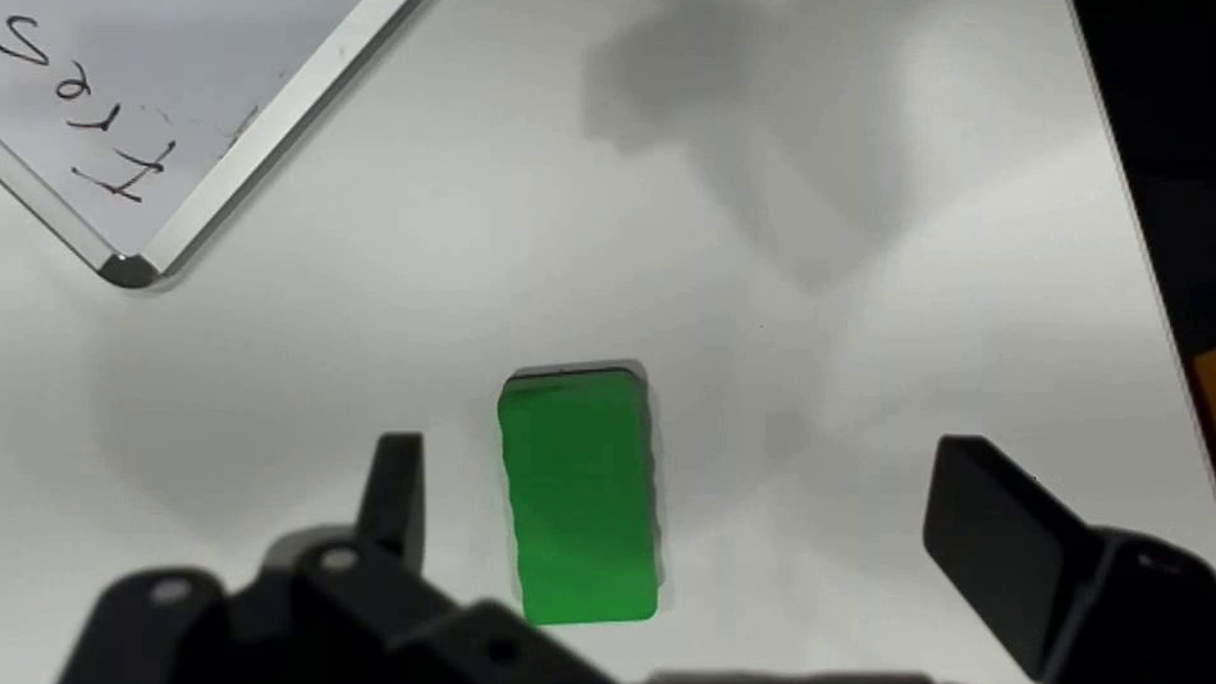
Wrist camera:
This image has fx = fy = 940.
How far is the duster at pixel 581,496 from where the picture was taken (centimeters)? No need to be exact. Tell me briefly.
The depth of the duster at pixel 581,496 is 37 centimeters.
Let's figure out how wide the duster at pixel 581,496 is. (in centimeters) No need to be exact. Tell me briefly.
Edge to edge, the duster at pixel 581,496 spans 6 centimeters.
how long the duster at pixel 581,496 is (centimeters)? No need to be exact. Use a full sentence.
Based on the photo, the length of the duster at pixel 581,496 is estimated at 11 centimeters.
